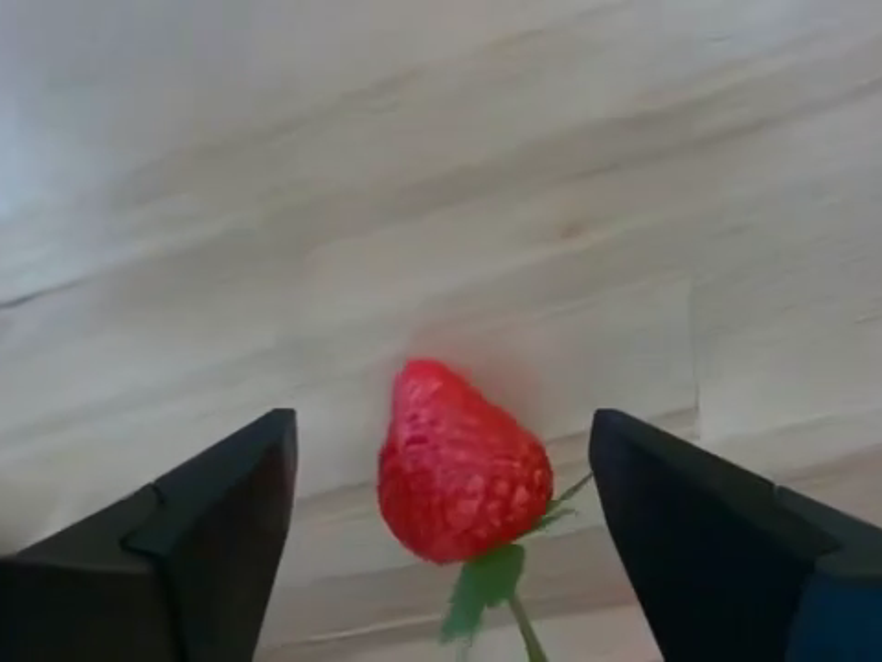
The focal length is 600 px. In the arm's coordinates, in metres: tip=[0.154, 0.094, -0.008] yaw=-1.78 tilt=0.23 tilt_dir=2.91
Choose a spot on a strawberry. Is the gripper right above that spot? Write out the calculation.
Strawberry: at (465, 475)
Where the gripper would land: (458, 441)
Error right in the image ~ 0.000 m
Error up in the image ~ 0.003 m
Image right, in the arm's axes = (cos(yaw), sin(yaw)) = (cos(-1.78), sin(-1.78)) = (-0.208, -0.978)
Image up, in the arm's axes = (-sin(yaw), cos(yaw)) = (0.978, -0.208)
Move = error right * image right + error up * image up = 0.000 * (-0.208, -0.978) + 0.003 * (0.978, -0.208) = (0.003, -0.001) m
Target = tip + move = (0.154, 0.094) + (0.003, -0.001) = (0.157, 0.093) m
Distance to move = sqrt(0.003**2 + (-0.001)**2) = 0.003 m
Lined up (within 0.02 m)? 0.003 < 0.02, so yes
